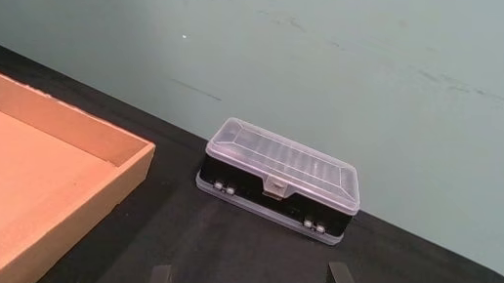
I'd like the distance from the camera to the case at (281,176). Report lengths in cm. Round it. About 37 centimeters
How long is the case at (281,176), measured along its longest visible side? Report lengths in cm. Round it. About 16 centimeters
